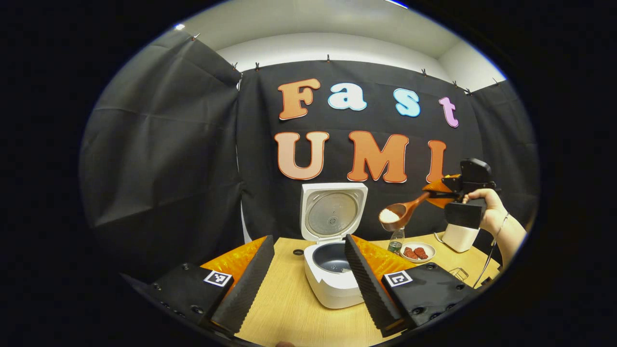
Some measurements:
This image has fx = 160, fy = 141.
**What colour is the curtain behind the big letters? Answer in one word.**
Black

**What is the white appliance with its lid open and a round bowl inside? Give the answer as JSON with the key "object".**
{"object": "rice cooker"}

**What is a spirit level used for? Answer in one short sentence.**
A spirit level is used to check whether a surface is perfectly horizontal or vertical.

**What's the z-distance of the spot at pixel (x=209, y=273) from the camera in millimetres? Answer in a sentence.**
The depth of the spot at pixel (x=209, y=273) is 59 millimetres.

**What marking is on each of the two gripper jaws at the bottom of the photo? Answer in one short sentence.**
Each jaw has a square black-and-white marker on it.

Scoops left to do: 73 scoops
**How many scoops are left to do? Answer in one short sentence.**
There are 73 scoops left to do.

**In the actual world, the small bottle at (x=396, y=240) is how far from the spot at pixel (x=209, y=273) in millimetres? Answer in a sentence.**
A string stretched from the small bottle at (x=396, y=240) to the spot at pixel (x=209, y=273) would measure 647 millimetres.

